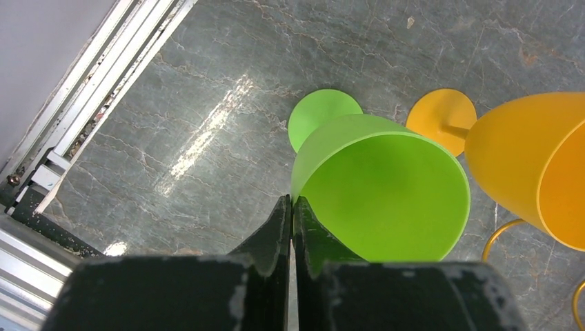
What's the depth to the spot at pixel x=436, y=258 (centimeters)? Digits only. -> 14.3
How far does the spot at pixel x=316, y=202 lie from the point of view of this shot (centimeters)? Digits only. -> 19.2
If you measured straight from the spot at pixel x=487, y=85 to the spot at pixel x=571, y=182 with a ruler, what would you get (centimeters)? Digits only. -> 14.2
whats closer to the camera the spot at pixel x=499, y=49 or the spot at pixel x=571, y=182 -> spot at pixel x=571, y=182
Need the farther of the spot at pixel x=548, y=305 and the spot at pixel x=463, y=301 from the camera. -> spot at pixel x=548, y=305
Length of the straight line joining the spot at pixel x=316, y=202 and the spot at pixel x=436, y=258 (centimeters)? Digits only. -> 7.7
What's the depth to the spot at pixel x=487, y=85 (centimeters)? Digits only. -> 29.4
